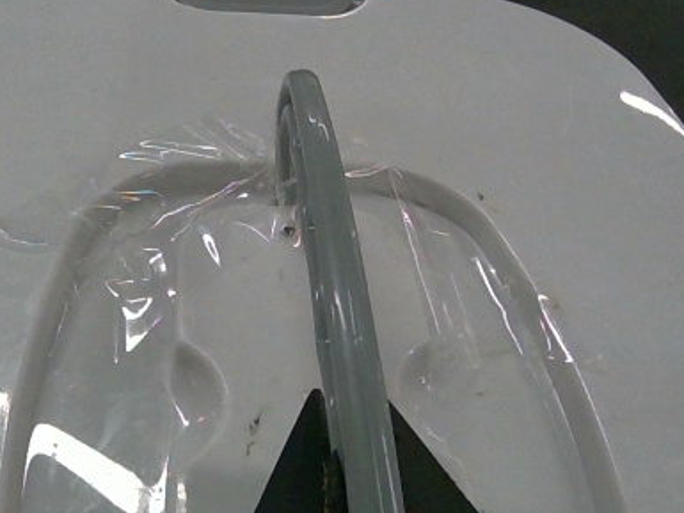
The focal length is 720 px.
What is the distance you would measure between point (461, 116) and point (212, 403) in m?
0.103

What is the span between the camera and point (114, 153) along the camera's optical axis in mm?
165

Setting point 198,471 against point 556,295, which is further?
point 556,295

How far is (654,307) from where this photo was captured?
5.99 inches

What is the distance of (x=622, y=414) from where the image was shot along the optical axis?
134 mm

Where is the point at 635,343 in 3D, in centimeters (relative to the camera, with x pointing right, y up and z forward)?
(5.7, -1.7, 14.5)

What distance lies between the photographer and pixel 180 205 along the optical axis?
157 mm

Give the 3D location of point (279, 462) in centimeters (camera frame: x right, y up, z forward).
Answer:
(-0.7, -2.3, 7.9)

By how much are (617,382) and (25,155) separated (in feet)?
0.445

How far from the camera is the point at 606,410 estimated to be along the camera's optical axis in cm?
13.4

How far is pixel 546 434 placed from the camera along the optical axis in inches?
5.13

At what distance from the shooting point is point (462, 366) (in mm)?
138

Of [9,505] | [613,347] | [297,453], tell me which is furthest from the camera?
[613,347]

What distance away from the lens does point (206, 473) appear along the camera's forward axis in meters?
0.117

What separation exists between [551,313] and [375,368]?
7.7 centimetres

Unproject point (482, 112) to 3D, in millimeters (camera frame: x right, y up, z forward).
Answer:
(36, 37, 189)

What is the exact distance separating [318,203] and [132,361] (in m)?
0.057

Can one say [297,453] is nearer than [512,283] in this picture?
Yes

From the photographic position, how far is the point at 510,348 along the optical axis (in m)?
0.142

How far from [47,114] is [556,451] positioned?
13.7 cm

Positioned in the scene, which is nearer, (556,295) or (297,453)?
(297,453)

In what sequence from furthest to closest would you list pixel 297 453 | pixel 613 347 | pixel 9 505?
pixel 613 347
pixel 9 505
pixel 297 453

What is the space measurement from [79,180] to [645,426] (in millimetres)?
126
